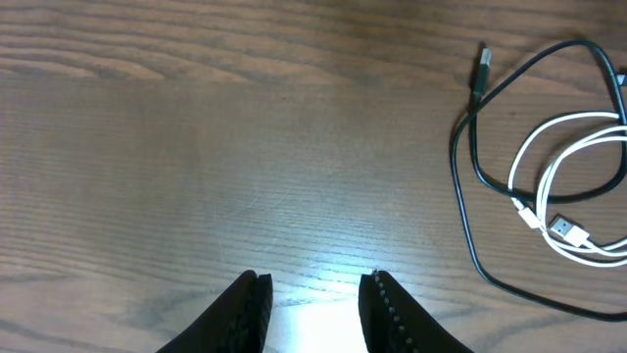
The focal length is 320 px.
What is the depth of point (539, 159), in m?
0.25
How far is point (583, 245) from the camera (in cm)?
25.8
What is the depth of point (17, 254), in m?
0.29
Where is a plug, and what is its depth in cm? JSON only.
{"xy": [569, 230], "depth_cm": 25.7}
